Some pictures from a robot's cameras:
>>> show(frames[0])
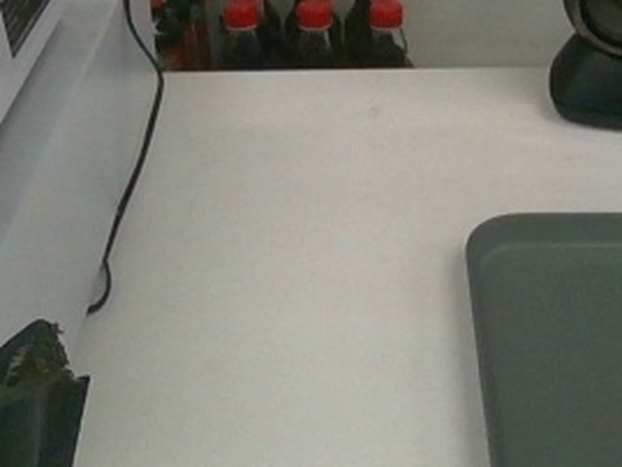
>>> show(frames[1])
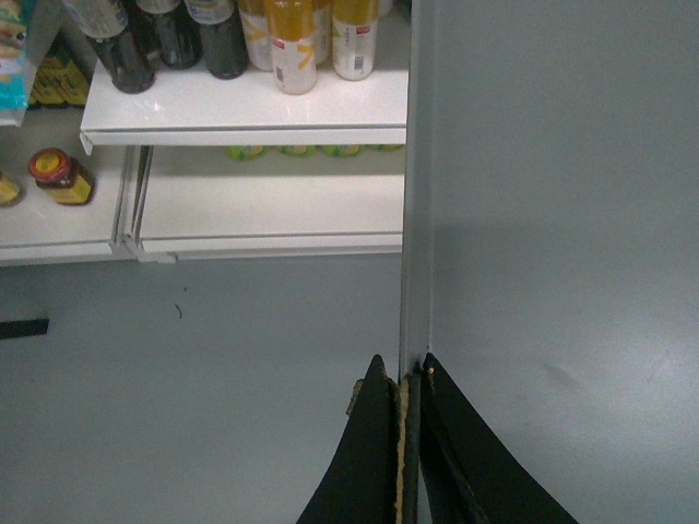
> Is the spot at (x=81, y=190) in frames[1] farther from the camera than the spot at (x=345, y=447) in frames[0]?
Yes
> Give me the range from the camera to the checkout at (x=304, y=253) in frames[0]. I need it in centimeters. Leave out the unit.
51.0
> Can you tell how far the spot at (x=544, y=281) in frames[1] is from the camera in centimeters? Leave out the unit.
11.3
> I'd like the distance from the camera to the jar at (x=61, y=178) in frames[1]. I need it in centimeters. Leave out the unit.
79.7
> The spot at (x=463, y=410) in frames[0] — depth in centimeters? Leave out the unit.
41.6
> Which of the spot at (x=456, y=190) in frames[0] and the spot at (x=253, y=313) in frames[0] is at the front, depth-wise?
spot at (x=253, y=313) in frames[0]
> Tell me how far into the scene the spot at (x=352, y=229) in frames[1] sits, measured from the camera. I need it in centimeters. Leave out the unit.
86.7
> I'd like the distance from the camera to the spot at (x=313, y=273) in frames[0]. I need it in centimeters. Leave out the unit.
49.5
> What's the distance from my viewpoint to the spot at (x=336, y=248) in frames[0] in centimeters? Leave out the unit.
51.3
